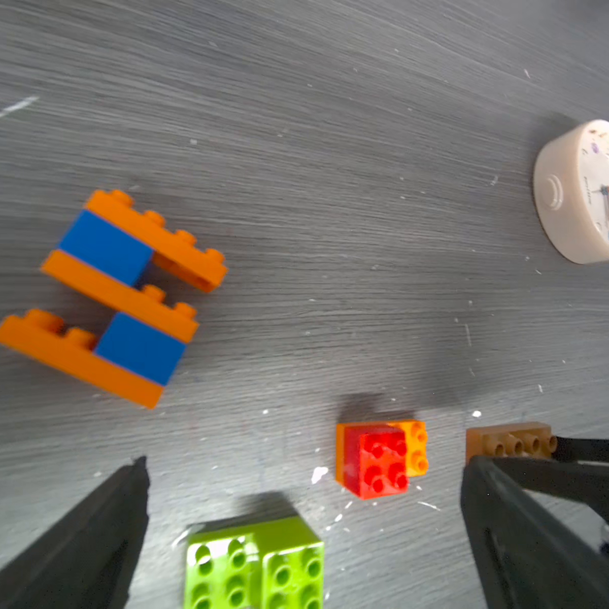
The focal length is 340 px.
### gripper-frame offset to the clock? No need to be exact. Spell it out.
Right two hundred eighty-five millimetres, up twenty-six millimetres and forward two hundred sixty-nine millimetres

